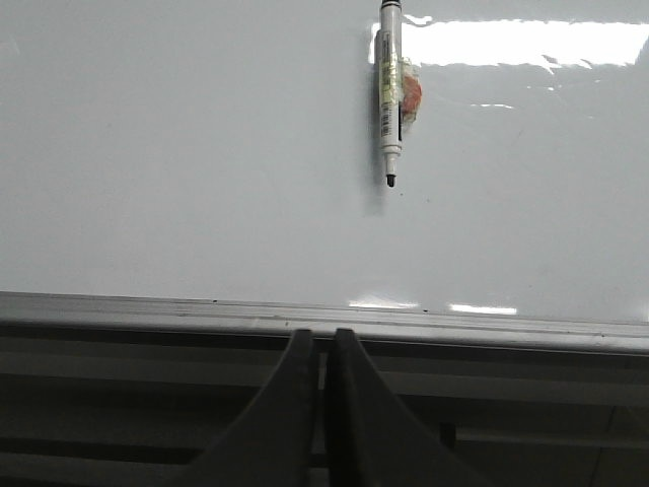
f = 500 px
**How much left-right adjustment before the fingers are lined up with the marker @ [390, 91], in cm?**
Right 4.8 cm.

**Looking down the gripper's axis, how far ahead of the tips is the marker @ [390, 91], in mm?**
248 mm.

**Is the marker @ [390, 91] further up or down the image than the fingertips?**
Up.

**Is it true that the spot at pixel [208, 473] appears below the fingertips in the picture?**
Yes.

